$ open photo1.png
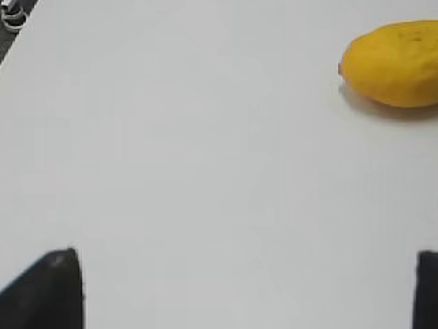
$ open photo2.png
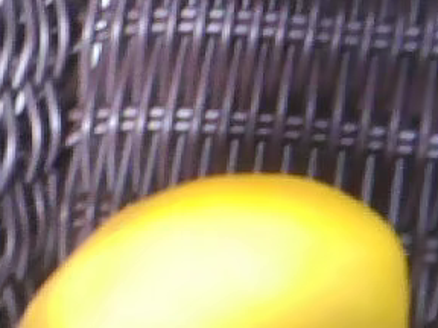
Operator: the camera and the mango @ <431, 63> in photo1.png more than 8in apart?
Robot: yes
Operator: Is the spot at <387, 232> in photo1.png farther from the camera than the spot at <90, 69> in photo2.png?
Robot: yes
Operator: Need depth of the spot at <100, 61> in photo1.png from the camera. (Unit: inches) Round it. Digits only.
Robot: 21
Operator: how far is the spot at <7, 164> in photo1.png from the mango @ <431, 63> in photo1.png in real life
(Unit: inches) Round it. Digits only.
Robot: 12
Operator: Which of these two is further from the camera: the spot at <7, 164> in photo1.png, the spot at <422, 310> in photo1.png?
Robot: spot at <7, 164> in photo1.png
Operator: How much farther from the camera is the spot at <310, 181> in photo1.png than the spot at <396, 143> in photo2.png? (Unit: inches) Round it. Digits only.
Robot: 10
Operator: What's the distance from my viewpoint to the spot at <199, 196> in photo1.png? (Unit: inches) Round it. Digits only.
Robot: 17
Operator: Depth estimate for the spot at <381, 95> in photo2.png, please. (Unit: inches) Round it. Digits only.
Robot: 7
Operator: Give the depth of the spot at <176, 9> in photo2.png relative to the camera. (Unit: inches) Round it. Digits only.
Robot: 8
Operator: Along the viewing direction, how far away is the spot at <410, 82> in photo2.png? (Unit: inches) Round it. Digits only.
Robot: 7
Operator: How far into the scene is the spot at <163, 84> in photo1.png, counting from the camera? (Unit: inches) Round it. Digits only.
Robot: 20
